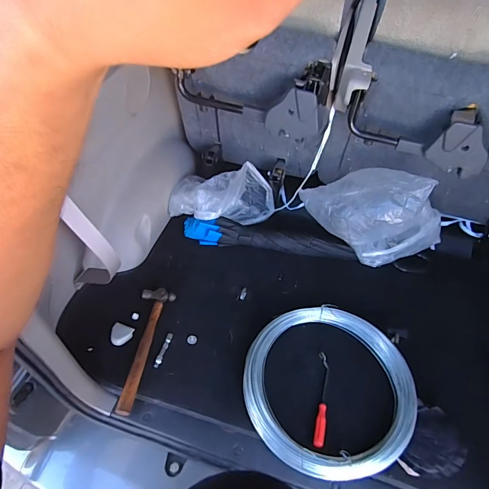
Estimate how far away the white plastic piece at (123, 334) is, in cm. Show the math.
Edges: (124, 324), (115, 346)
True size across the view ≈ 6.3 cm
Size in pixels = √((124 − 115)² + (346 − 324)²) = 24 px
Focal length ≈ 360 px
Distance from the camera = focal length × true size ÷ size in pixels = 360 × 6.3 ÷ 24 = 94.5 cm
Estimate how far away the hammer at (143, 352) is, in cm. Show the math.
Edges: (164, 288), (115, 412)
True size across the view ≈ 34.1 cm
Size in pixels = √((164 − 115)² + (412 − 288)²) = 133 px
Distance from the camera = focal length × true size ÷ size in pixels = 360 × 34.1 ÷ 133 = 92.3 cm
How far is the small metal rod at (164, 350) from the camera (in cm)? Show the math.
Edges: (171, 333), (155, 368)
True size across the view ≈ 10.0 cm
Size in pixels = √((171 − 155)² + (368 − 333)²) = 38 px
Distance from the camera = focal length × true size ÷ size in pixels = 360 × 10.0 ÷ 38 = 94.7 cm
